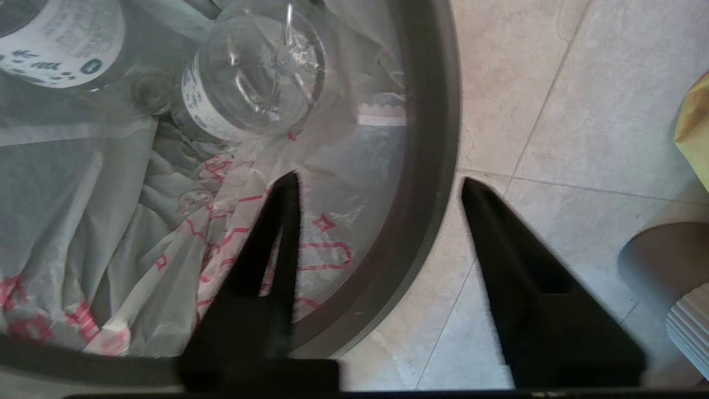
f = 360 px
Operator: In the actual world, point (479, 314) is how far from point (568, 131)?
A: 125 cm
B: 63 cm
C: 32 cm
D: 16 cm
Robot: C
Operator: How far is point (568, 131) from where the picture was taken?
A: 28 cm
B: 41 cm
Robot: B
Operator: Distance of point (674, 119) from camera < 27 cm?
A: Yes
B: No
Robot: B
